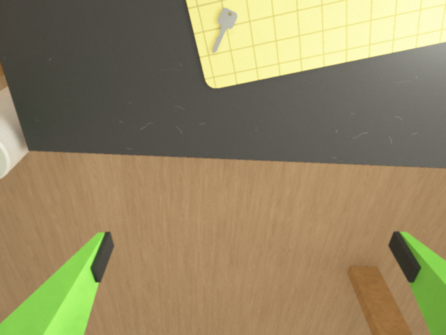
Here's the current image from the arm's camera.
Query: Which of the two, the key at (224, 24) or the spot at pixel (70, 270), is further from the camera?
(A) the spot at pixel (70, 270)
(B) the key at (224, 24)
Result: B
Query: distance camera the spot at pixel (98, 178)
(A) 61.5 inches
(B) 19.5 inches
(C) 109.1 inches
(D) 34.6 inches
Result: A
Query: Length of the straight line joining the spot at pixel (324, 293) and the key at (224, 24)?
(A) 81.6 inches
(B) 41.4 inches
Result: A
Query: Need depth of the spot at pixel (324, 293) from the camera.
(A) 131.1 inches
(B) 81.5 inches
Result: B
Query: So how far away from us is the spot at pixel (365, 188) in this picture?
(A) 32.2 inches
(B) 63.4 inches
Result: B
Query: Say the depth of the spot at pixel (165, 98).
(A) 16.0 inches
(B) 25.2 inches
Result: A
